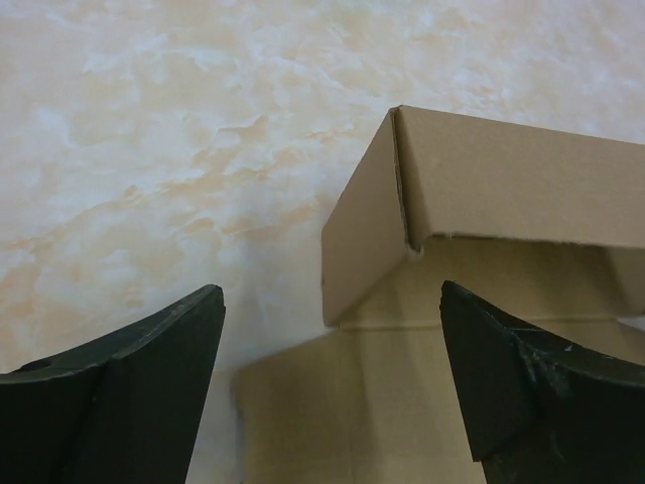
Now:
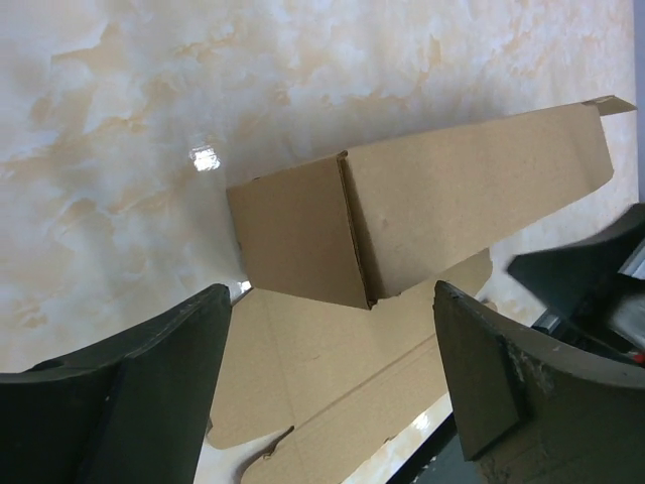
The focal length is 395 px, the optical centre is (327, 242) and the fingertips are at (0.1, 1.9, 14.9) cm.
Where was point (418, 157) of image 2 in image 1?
[490, 134]
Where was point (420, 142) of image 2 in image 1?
[494, 125]
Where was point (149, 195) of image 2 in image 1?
[258, 226]
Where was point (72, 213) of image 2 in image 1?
[194, 226]
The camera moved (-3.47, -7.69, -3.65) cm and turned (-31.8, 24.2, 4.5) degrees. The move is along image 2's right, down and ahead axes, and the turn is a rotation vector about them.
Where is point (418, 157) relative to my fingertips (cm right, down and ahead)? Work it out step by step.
Match in image 1: (490, 134)
Lens distortion: small
Corrected for the turn = (490, 134) rotated by (31.8, -24.2, -4.5) degrees = (316, -168)
Disparity in y = -168 - 157 = -325 px
Pixels from centre = -168 - 242 = -410 px
Depth = (focal length * move down - pixels from centre * move ahead) / disparity = (395 * (-7.69) - (-410) * (-3.65)) / (-325) = (-3037.55 - 1496.5) / (-325) = -4534.05 / (-325) = 14.0 cm
Right of the camera = (x - centre x) * depth / focal length = (418 - 327) * 14.0 / 395 = 3.2 cm
Down from the camera = (y - centre y) * depth / focal length = (157 - 242) * 14.0 / 395 = -3.0 cm
Offset = (right, down, depth) - fingertips = (3.2, -3.0, 14.0) - (0.1, 1.9, 14.9) = (3.1, -4.9, -0.9) cm
Between the fingers? no
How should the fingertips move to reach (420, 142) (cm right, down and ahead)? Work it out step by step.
Match in image 1: (494, 125)
Lens distortion: small
Corrected for the turn = (494, 125) rotated by (31.8, -24.2, -4.5) degrees = (321, -183)
Disparity in y = -183 - 142 = -325 px
Pixels from centre = -183 - 242 = -425 px
Depth = (focal length * move down - pixels from centre * move ahead) / disparity = (395 * (-7.69) - (-425) * (-3.65)) / (-325) = (-3037.55 - 1551.25) / (-325) = -4588.8 / (-325) = 14.1 cm
Right of the camera = (x - centre x) * depth / focal length = (420 - 327) * 14.1 / 395 = 3.3 cm
Down from the camera = (y - centre y) * depth / focal length = (142 - 242) * 14.1 / 395 = -3.6 cm
Offset = (right, down, depth) - fingertips = (3.3, -3.6, 14.1) - (0.1, 1.9, 14.9) = (3.2, -5.5, -0.8) cm
Between the fingers? no
